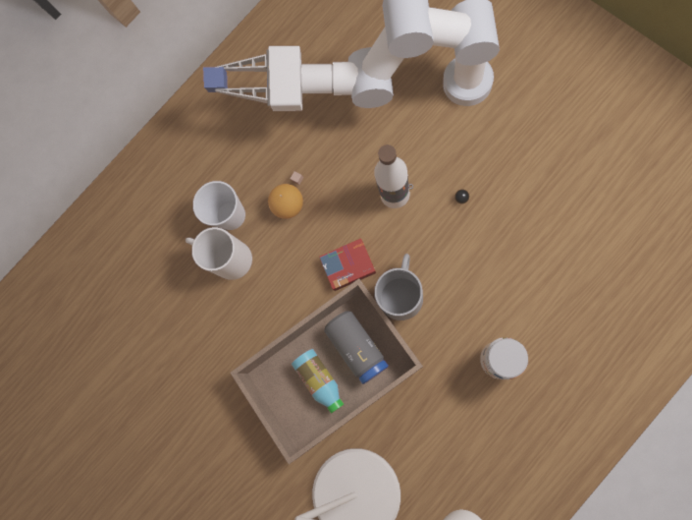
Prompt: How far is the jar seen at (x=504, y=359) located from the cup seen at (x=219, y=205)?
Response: About 25.8 in.

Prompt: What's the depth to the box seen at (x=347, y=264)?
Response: Roughly 45.8 in.

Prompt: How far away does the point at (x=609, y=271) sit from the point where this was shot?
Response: Maybe 44.0 in.

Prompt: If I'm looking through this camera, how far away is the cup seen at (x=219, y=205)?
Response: Maybe 49.0 in.

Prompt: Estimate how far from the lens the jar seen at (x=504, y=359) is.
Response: About 38.9 in from the camera.

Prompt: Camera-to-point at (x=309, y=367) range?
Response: That's 43.7 in.

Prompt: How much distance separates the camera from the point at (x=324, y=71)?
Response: It's 42.9 in away.

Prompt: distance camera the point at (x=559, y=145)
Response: About 46.3 in.

